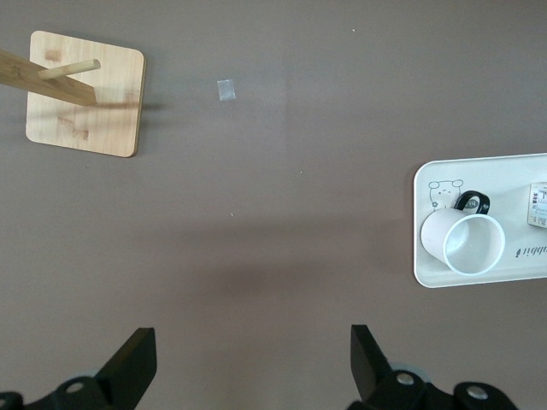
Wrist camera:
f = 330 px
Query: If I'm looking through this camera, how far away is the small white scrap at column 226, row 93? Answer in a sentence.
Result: From the lens, the small white scrap at column 226, row 93 is about 50.8 cm away.
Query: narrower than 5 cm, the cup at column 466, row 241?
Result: No.
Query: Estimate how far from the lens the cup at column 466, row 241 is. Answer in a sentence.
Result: The cup at column 466, row 241 appears at a camera distance of 55.9 cm.
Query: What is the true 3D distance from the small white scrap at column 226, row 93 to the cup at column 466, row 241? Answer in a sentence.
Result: The segment joining the small white scrap at column 226, row 93 and the cup at column 466, row 241 has a length of 46.4 cm.
